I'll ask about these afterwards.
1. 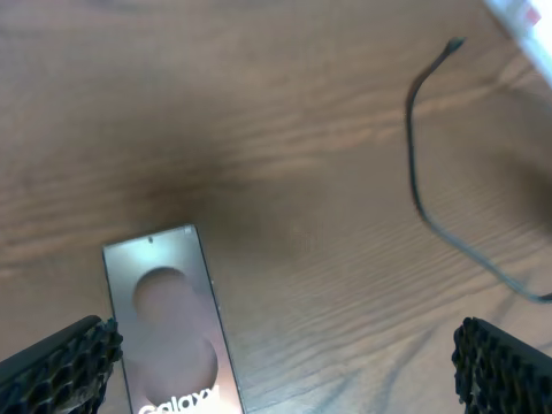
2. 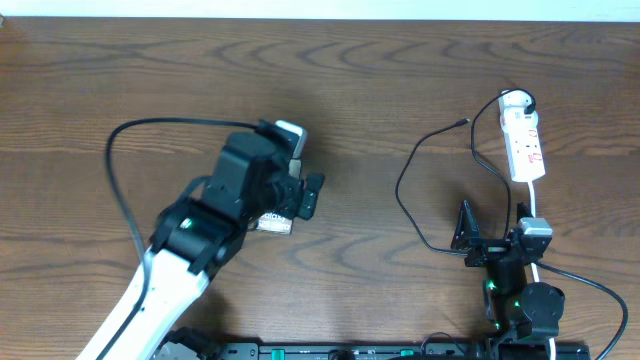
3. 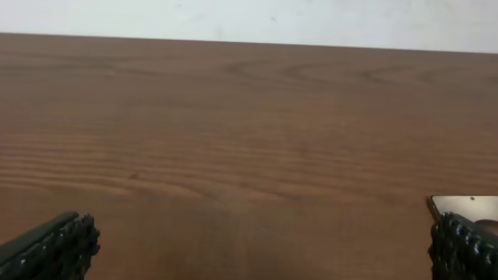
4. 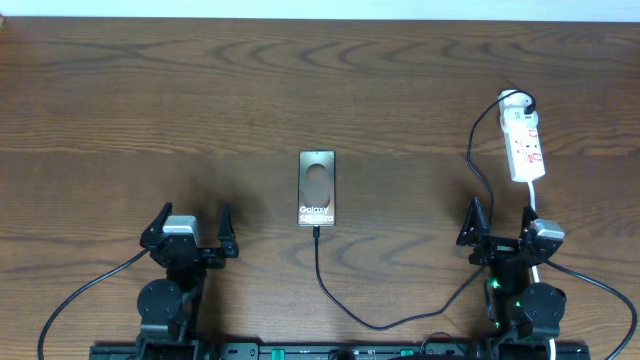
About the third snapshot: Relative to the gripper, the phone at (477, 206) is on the right.
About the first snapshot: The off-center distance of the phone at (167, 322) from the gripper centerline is 3.6 inches to the left.
